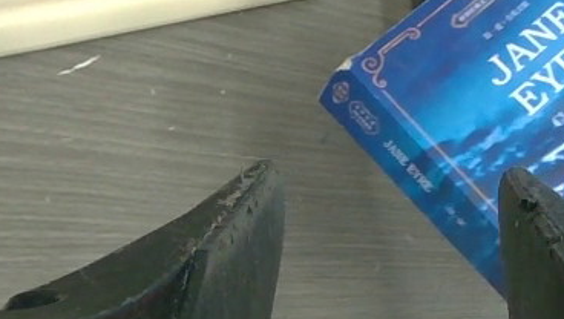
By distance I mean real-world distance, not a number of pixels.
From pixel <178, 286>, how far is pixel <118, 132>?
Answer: Roughly 314 millimetres in a straight line.
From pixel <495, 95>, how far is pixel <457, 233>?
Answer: Roughly 61 millimetres in a straight line.
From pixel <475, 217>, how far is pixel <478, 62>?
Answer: Roughly 68 millimetres in a straight line.
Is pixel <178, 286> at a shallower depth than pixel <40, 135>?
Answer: yes
